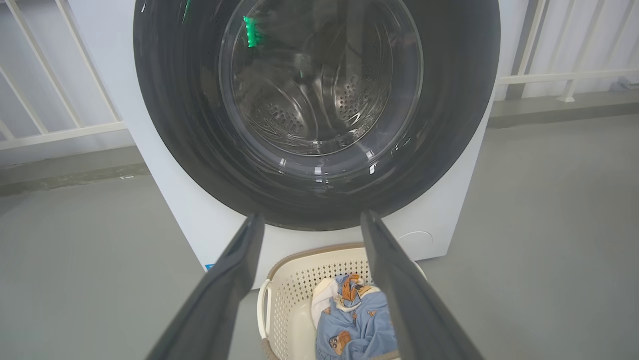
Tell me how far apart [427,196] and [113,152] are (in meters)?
1.370

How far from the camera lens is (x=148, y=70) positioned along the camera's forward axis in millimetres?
290

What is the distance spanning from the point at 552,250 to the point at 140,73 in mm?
936

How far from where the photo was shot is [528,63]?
1265 mm

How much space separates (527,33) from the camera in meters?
1.177

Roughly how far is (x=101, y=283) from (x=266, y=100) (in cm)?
69.5

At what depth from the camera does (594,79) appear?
1277 millimetres

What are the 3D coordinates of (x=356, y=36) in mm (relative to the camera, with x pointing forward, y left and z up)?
(368, -56, 208)

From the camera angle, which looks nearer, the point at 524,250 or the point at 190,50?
the point at 190,50

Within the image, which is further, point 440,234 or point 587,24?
point 587,24

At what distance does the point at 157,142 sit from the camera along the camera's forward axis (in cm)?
37.3

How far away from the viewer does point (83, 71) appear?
912 millimetres

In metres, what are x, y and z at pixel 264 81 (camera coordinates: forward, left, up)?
(0.392, 0.087, 0.149)

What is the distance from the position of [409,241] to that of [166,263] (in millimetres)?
654

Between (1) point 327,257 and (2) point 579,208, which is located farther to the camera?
(2) point 579,208

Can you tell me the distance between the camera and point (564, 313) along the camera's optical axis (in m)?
0.485

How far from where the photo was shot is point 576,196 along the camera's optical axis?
77.7 centimetres

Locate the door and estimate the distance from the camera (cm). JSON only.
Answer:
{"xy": [449, 149], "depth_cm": 38.8}
